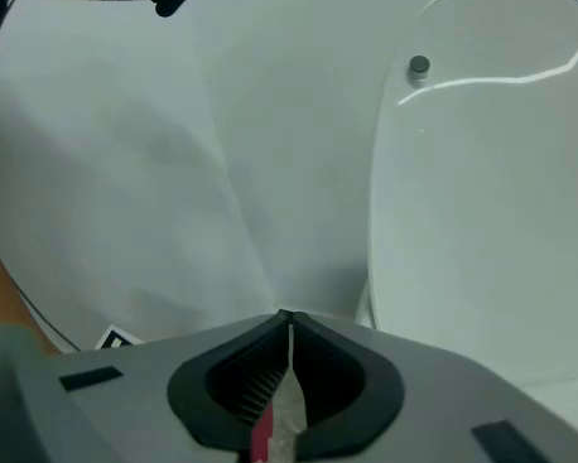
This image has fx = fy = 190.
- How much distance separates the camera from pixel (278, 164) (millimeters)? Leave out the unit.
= 543
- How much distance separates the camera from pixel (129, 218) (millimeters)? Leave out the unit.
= 393
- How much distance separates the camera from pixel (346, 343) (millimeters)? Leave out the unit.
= 72
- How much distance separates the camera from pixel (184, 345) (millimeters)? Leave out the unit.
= 68
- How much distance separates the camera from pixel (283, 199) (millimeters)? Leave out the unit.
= 581
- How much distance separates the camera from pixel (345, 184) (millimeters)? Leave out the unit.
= 482
